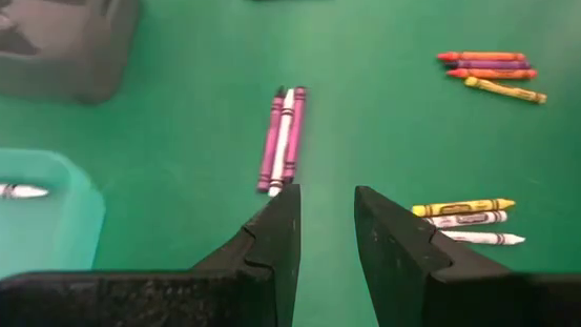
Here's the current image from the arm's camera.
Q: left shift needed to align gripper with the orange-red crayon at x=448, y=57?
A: No.
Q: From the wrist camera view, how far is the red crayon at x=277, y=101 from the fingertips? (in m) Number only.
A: 0.184
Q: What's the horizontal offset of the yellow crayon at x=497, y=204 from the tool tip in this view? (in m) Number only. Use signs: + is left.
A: -0.157
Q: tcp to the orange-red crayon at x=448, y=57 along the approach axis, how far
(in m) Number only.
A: 0.236
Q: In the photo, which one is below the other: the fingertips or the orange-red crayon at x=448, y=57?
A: The fingertips.
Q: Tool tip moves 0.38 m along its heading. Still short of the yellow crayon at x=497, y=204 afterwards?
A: No.
